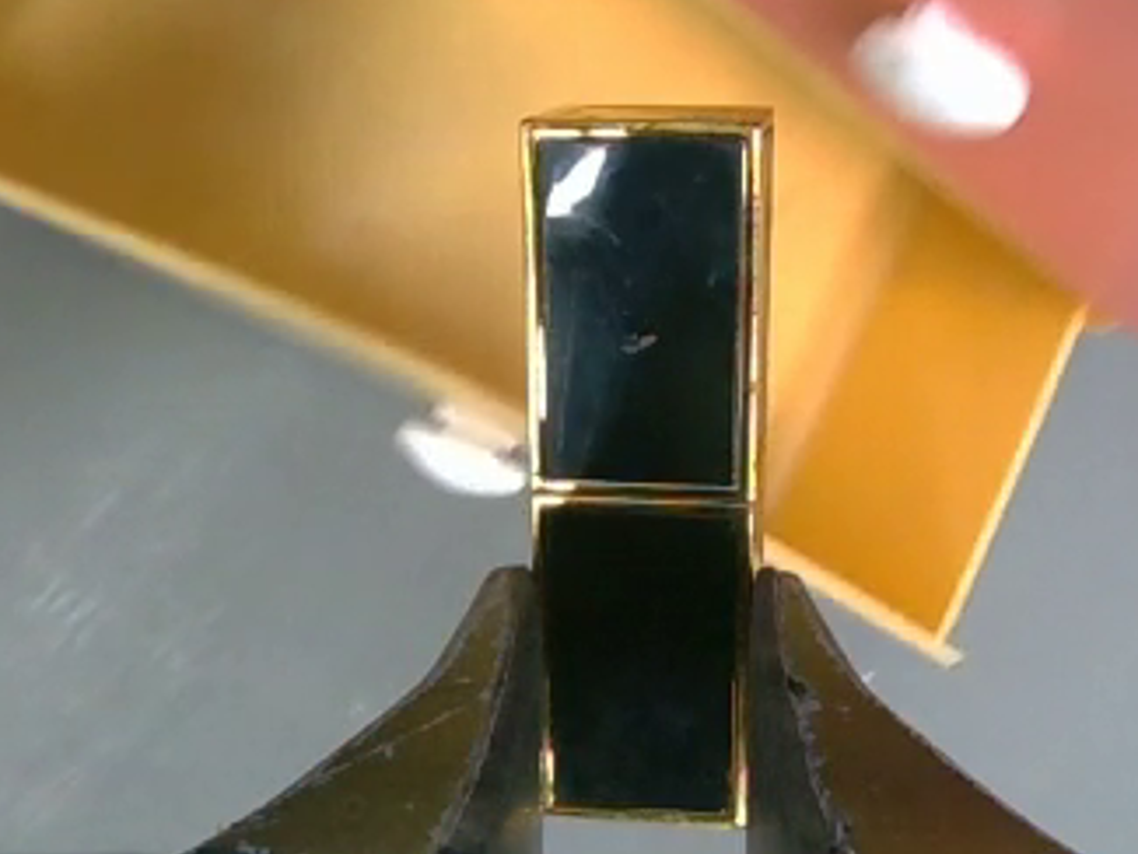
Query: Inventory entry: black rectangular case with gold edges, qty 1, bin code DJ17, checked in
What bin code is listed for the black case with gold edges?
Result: Bin code DJ17
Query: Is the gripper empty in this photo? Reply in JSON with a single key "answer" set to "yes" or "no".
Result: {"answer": "no"}
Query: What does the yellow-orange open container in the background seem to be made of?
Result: It seems to be made of smooth plastic.
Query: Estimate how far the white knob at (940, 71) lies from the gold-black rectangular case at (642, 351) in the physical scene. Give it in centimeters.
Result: 5.8
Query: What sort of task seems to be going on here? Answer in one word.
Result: Grasping
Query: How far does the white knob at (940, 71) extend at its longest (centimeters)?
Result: 2.0
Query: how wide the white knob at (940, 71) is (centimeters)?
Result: 1.3
